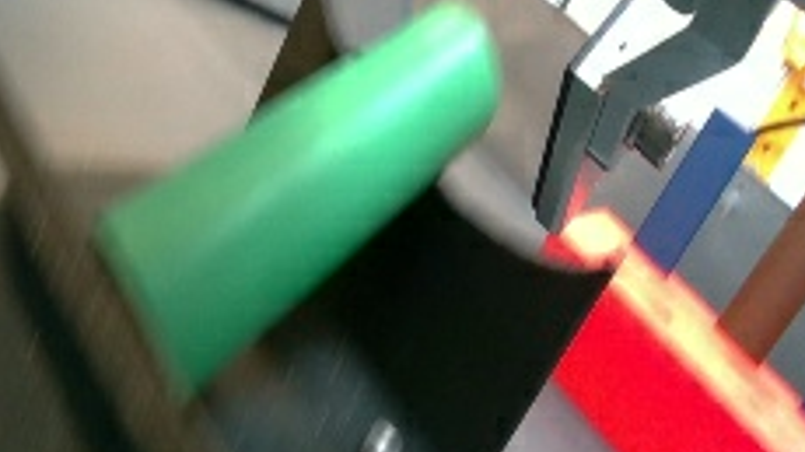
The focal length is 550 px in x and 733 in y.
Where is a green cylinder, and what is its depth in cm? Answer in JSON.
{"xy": [208, 257], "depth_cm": 10.0}
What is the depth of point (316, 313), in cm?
17.3
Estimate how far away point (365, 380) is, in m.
0.165
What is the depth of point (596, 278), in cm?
14.2
